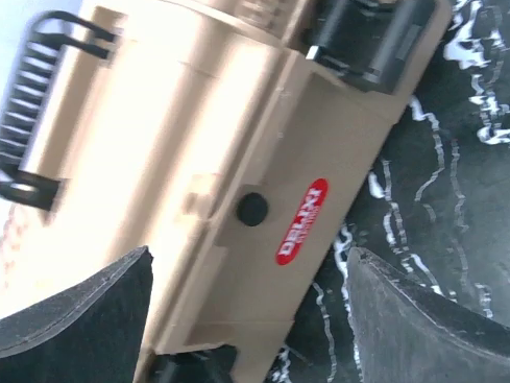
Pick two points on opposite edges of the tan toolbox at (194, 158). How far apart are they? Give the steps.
Physical size ≈ 28.1 cm
Opposite edges: (15, 66), (335, 231)
Apparent size = √((335 - 15)² + (231 - 66)²) = 360 px
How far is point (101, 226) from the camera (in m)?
0.287
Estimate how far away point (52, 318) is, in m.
0.087
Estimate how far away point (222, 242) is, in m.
0.301
